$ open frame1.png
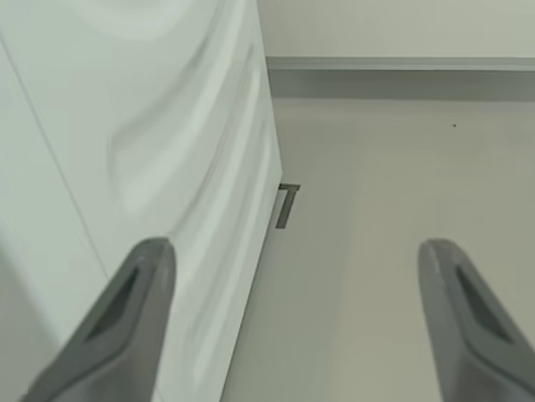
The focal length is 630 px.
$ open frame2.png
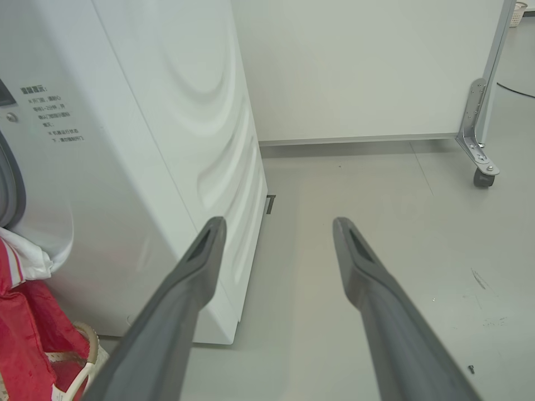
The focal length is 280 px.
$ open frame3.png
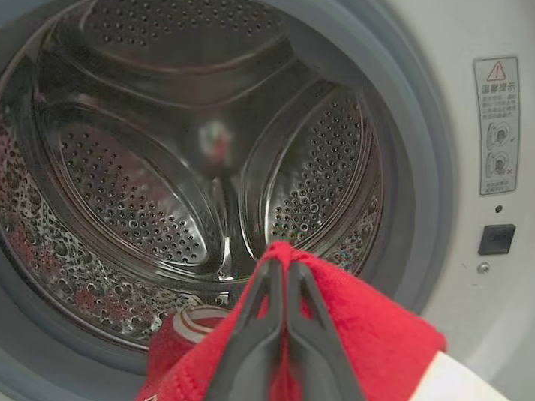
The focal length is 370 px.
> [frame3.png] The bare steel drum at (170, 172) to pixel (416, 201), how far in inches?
15.8 inches
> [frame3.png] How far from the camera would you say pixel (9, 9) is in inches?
6.7 inches
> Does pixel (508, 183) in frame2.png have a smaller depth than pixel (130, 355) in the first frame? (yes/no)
no
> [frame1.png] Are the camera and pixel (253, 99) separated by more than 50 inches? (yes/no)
no
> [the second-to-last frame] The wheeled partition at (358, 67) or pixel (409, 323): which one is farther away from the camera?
the wheeled partition at (358, 67)
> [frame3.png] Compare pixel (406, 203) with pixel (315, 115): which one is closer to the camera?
pixel (406, 203)
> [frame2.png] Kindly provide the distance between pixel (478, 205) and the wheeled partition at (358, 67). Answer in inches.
19.3 inches
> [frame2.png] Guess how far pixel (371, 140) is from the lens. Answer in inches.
35.2 inches
